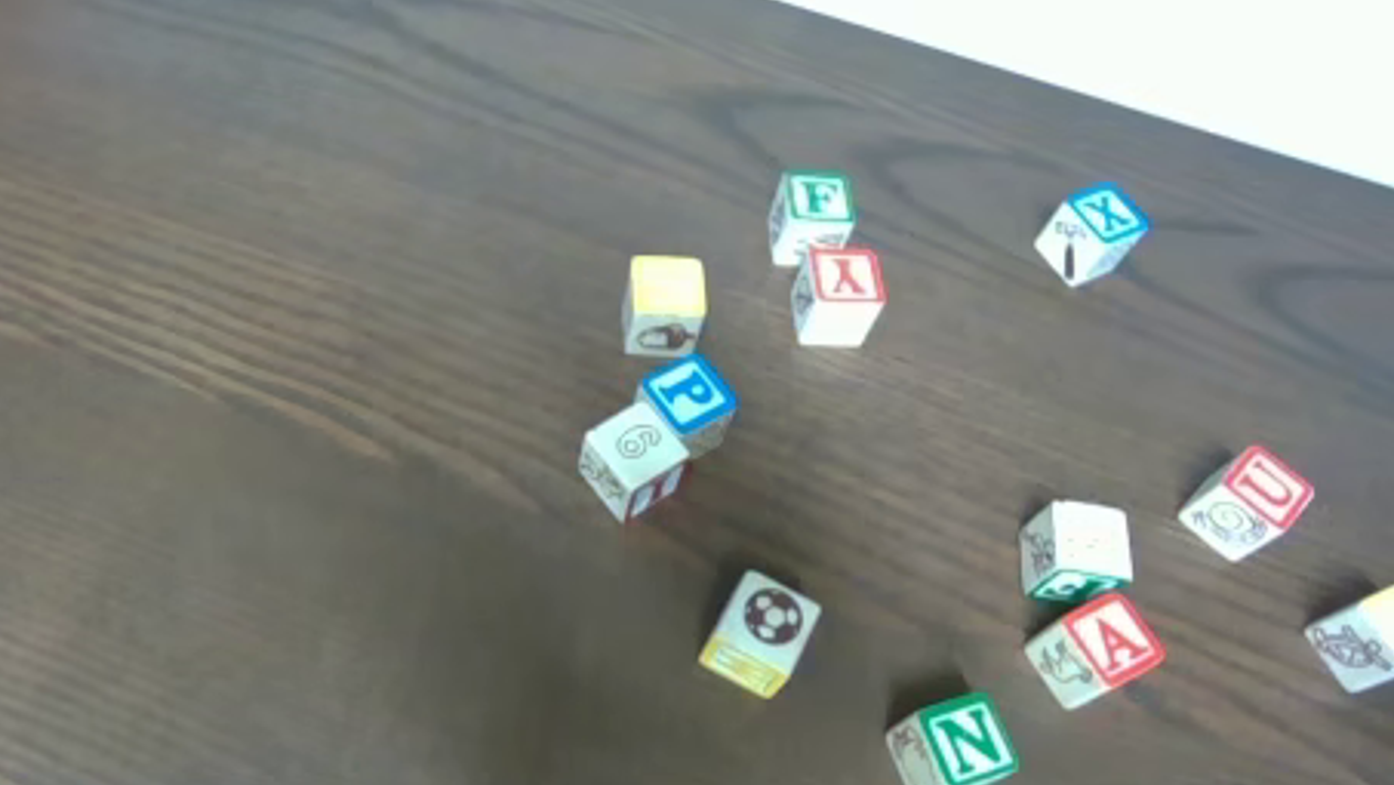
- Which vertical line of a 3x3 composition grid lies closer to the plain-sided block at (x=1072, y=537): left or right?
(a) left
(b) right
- (b) right
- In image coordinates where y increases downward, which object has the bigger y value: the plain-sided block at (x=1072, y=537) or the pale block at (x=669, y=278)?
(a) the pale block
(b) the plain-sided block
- (b) the plain-sided block
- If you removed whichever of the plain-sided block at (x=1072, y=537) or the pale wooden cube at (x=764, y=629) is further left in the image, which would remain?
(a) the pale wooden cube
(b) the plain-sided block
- (b) the plain-sided block
